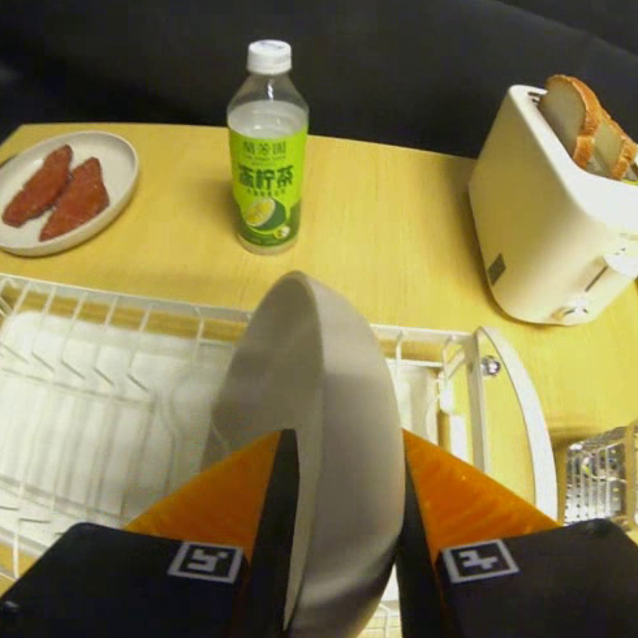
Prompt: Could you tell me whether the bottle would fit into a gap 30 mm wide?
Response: no

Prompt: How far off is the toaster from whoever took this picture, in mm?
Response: 279

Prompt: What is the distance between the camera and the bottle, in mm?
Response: 289

